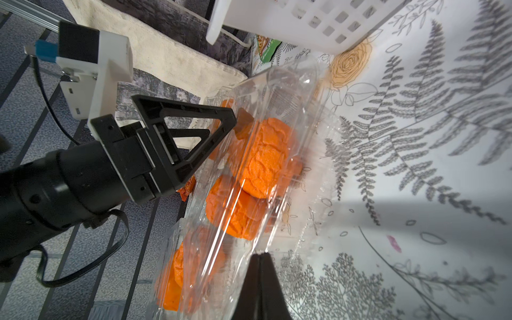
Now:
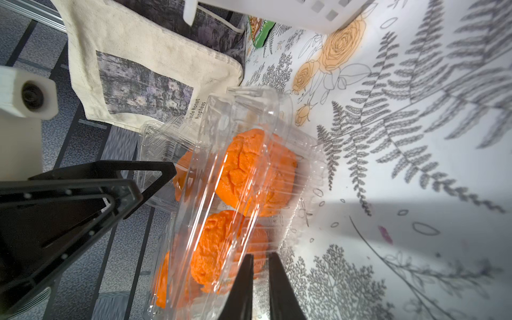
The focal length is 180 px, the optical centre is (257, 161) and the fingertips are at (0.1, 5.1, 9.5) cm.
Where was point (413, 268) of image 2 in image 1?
[422, 275]
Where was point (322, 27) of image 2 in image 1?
[331, 48]
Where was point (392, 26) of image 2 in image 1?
[397, 51]
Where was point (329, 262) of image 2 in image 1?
[338, 270]
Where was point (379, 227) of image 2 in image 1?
[388, 236]
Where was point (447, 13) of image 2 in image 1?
[447, 43]
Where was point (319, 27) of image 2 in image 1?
[328, 48]
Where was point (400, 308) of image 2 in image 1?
[410, 314]
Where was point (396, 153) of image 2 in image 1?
[403, 167]
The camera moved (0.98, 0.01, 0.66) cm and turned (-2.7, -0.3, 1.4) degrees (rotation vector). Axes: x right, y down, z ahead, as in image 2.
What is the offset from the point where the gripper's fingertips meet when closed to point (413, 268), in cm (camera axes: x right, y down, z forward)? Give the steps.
In image 1: (422, 275)
Lens distortion: small
Corrected for the turn = (422, 275) rotated by (2.7, 0.3, -1.4) degrees = (422, 260)
Shift in x = 422 - 413 = 9 px, too small to triangulate
Depth by eye: about 7.6 cm
Right of the camera: about 6.6 cm
Down from the camera: about 4.3 cm
From the fingertips = (right, down, depth) - fingertips = (6.6, 4.3, 7.6) - (0.1, 5.1, 9.5) = (6.5, -0.8, -1.9) cm
Is that point where the fingertips would close? no
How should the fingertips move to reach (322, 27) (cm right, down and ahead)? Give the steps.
In image 1: (331, 48)
Lens distortion: small
Corrected for the turn = (331, 48) rotated by (2.7, 0.3, -1.4) degrees = (332, 34)
Shift in x = 332 - 322 = 10 px
Pixels from centre = 332 - 257 = 75 px
Depth = (focal length * move right - pixels from centre * move ahead) / shift = (180 * 0.98 - 75 * 0.66) / 10 = (176.4 - 49.5) / 10 = 126.9 / 10 = 12.7 cm
Right of the camera: about 4.5 cm
Down from the camera: about -8.9 cm
From the fingertips = (right, down, depth) - fingertips = (4.5, -8.9, 12.7) - (0.1, 5.1, 9.5) = (4.4, -14.0, 3.2) cm
Is that point where the fingertips would close? no
